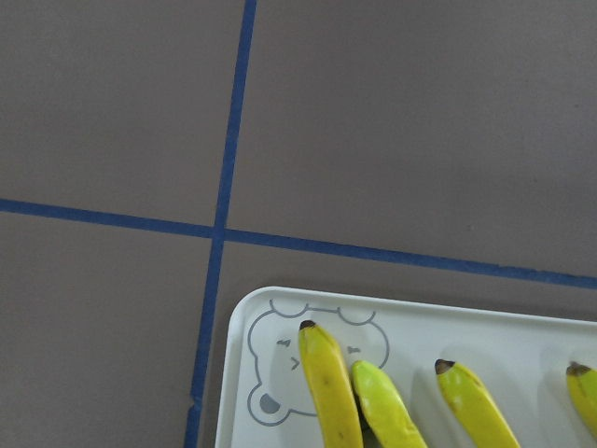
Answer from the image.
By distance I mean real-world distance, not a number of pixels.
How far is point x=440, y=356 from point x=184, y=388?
8.2 in
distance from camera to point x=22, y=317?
13.4 in
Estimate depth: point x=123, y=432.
13.2 in
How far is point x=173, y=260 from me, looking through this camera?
13.8 in
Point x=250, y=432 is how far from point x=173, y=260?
5.8 in
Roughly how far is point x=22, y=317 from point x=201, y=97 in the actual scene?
8.9 in
